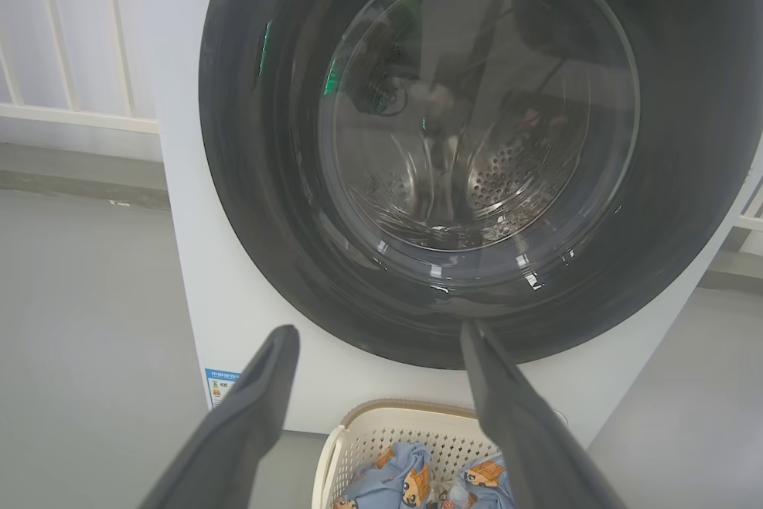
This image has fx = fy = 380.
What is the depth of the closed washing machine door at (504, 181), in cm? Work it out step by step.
Physical size: about 48.8 cm
Edges: (213, 181), (742, 181)
Apparent size = 742 - 213 = 529 px
Depth = focal length * physical size / apparent size = 380 * 48.8 / 529 = 35.1 cm
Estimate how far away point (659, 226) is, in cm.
36.9
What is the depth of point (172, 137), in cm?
36.4
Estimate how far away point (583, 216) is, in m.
0.419
